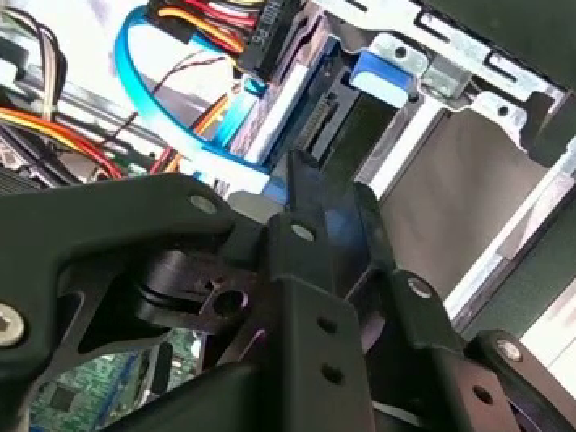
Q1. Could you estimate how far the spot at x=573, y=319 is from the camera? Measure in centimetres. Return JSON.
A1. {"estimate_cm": 42.2}

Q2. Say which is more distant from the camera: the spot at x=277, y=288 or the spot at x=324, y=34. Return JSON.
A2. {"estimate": "spot at x=324, y=34"}

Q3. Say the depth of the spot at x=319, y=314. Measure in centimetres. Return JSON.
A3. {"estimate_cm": 9.5}

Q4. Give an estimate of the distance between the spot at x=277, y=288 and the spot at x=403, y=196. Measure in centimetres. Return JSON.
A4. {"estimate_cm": 25.7}

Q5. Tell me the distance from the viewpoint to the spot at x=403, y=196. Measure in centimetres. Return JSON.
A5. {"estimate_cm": 34.7}

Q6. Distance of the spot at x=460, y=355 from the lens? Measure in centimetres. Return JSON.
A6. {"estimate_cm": 10.9}

